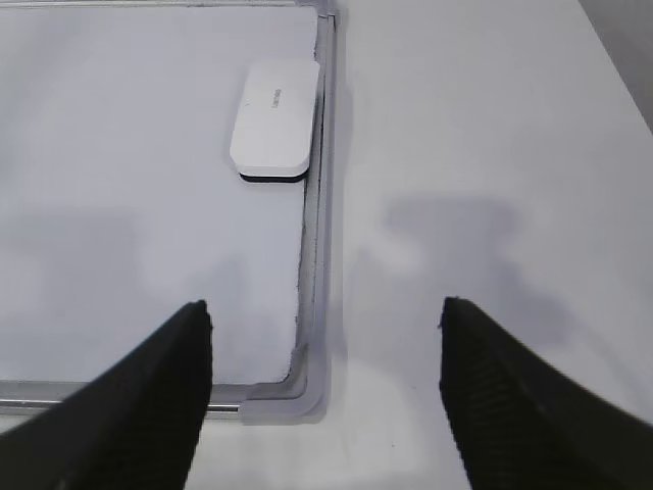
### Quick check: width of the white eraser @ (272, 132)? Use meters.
0.060 meters

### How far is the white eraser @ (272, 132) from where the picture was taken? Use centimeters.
39.0 centimeters

